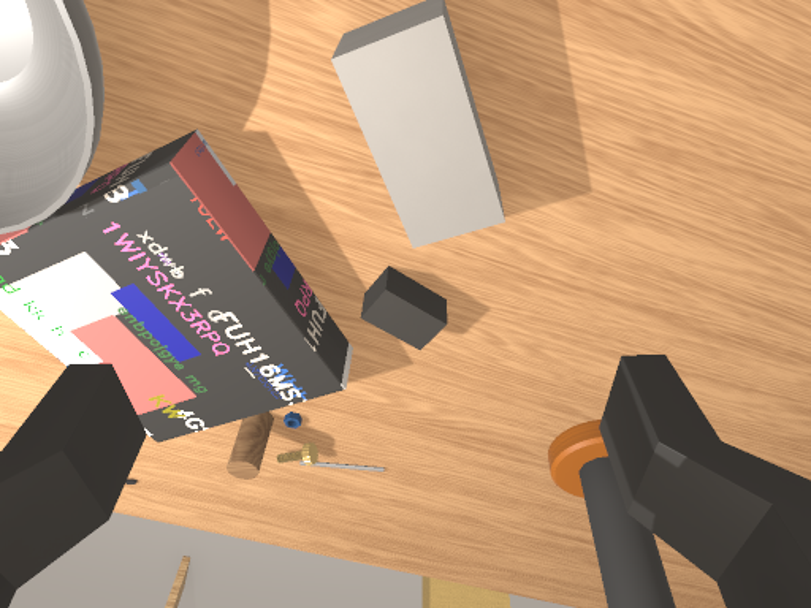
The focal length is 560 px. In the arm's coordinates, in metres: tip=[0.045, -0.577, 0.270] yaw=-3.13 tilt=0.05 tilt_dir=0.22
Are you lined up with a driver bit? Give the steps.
Driver bit: pixel (346, 466)
Going straight down, the gripper lands at: (405, 106)
Offset right in the picture: about -0.064 m
Offset up in the picture: about -0.345 m
Picture right, in the arm's axes = (cos(yaw), sin(yaw)) = (cos(-3.13), sin(-3.13)) = (-1.000, -0.012)
Picture up, in the arm's axes = (-sin(yaw), cos(yaw)) = (0.012, -1.000)
Move = offset right * picture right + offset up * picture up = -0.064 * (-1.000, -0.012) + (-0.345) * (0.012, -1.000) = (0.060, 0.346) m
Target = tip + move = (0.045, -0.577) + (0.060, 0.346) = (0.105, -0.231) m
Length of the move = sqrt(0.060^2 + 0.346^2) = 0.351 m
Lined up (within 0.02 m)? 0.351 >= 0.02, so no
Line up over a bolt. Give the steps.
Bolt: pixel (306, 453)
Going straight down, the gripper lands at: (405, 106)
Offset right in the picture: about -0.094 m
Offset up in the picture: about -0.310 m
Picture right, in the arm's axes = (cos(yaw), sin(yaw)) = (cos(-3.13), sin(-3.13)) = (-1.000, -0.012)
Picture up, in the arm's axes = (-sin(yaw), cos(yaw)) = (0.012, -1.000)
Move = offset right * picture right + offset up * picture up = -0.094 * (-1.000, -0.012) + (-0.310) * (0.012, -1.000) = (0.090, 0.311) m
Target = tip + move = (0.045, -0.577) + (0.090, 0.311) = (0.135, -0.266) m
Length of the move = sqrt(0.090^2 + 0.311^2) = 0.324 m
Already lined up (within 0.02 m)? 0.324 >= 0.02, so no
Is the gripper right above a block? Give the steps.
Block: pixel (422, 122)
Going straight down, the gripper lands at: (405, 106)
Offset right in the picture: about 0.008 m
Offset up in the picture: about -0.008 m
Picture right, in the arm's axes = (cos(yaw), sin(yaw)) = (cos(-3.13), sin(-3.13)) = (-1.000, -0.012)
Picture up, in the arm's axes = (-sin(yaw), cos(yaw)) = (0.012, -1.000)
Move = offset right * picture right + offset up * picture up = 0.008 * (-1.000, -0.012) + (-0.008) * (0.012, -1.000) = (-0.008, 0.008) m
Target = tip + move = (0.045, -0.577) + (-0.008, 0.008) = (0.037, -0.569) m
Length of the move = sqrt((-0.008)^2 + 0.008^2) = 0.011 m
Lined up (within 0.02 m)? 0.011 < 0.02, so yes
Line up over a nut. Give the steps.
Nut: pixel (292, 420)
Going straight down, the gripper lands at: (405, 106)
Offset right in the picture: about -0.104 m
Offset up in the picture: about -0.283 m
Picture right, in the arm's axes = (cos(yaw), sin(yaw)) = (cos(-3.13), sin(-3.13)) = (-1.000, -0.012)
Picture up, in the arm's axes = (-sin(yaw), cos(yaw)) = (0.012, -1.000)
Move = offset right * picture right + offset up * picture up = -0.104 * (-1.000, -0.012) + (-0.283) * (0.012, -1.000) = (0.101, 0.284) m
Target = tip + move = (0.045, -0.577) + (0.101, 0.284) = (0.146, -0.293) m
Length of the move = sqrt(0.101^2 + 0.284^2) = 0.301 m
Already lined up (within 0.02 m)? 0.301 >= 0.02, so no
